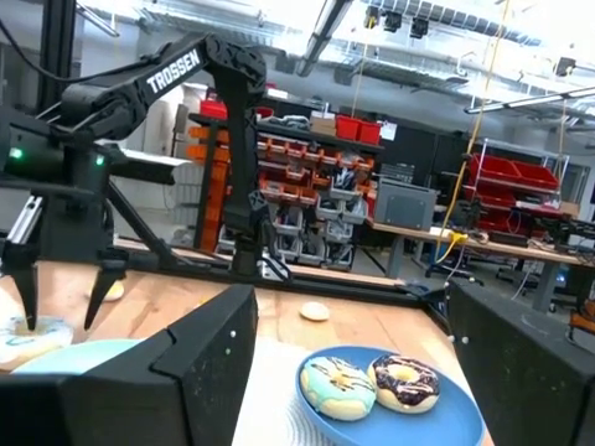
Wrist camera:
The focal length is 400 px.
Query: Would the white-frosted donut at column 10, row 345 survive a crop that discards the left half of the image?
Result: No
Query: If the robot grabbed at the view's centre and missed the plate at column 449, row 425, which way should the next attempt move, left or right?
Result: Right
